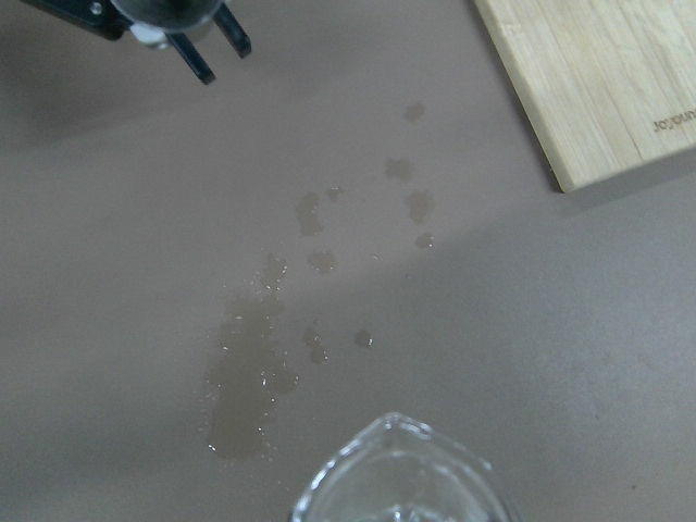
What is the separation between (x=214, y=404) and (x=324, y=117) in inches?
9.35

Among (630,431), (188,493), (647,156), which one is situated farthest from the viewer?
(647,156)

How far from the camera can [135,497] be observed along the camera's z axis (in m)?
0.35

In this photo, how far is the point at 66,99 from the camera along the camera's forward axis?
1.315ft

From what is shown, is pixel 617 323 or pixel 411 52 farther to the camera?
pixel 411 52

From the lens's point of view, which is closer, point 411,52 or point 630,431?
point 630,431

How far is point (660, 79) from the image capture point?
0.41 m

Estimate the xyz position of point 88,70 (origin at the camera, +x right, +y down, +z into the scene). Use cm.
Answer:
(-21.1, -15.3, 40.7)

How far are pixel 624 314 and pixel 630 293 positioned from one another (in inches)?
0.72

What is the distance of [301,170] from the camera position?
1.314 feet

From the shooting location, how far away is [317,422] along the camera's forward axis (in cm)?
36.3

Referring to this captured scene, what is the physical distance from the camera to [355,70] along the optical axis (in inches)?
16.54

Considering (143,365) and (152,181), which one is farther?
(152,181)

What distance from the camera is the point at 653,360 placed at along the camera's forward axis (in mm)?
386

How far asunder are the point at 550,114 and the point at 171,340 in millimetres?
343

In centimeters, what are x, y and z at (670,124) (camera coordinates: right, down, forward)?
(26.1, -11.0, 40.7)

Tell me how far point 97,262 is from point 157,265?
44mm

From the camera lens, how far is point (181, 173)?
1.294ft

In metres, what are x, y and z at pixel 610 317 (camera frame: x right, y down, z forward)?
(0.203, 0.045, 0.391)

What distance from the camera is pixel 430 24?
1.420 ft

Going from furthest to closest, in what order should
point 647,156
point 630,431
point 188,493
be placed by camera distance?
point 647,156
point 630,431
point 188,493

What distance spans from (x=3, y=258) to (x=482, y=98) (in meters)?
0.40

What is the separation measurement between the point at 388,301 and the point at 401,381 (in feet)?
0.20
